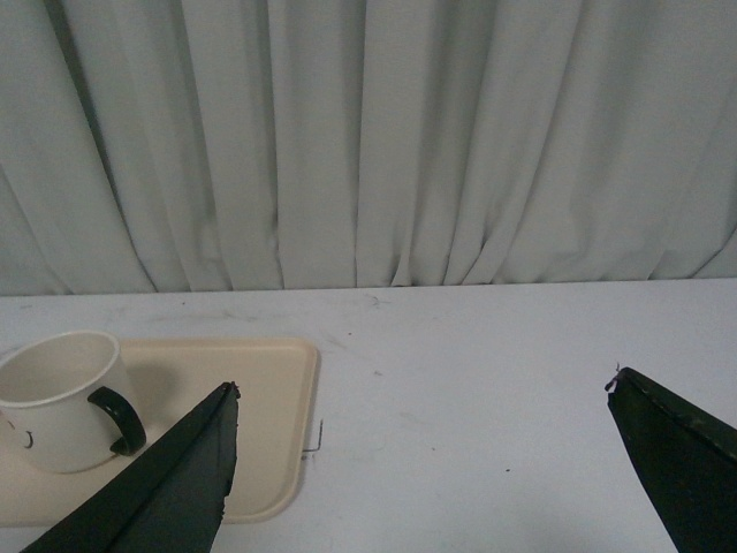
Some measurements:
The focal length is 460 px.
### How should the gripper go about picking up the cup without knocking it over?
grip it gently and keep it upright

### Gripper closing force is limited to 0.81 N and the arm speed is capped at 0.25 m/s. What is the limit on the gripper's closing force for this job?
0.81 N

### What's the distance to the spot at (x=521, y=179) from the camera position?
20.8 in.

### The mug at (x=63, y=398) and the spot at (x=255, y=381): which one is nearer to the camera?
The mug.

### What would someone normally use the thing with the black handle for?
drinking hot drinks

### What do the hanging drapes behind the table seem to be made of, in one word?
fabric

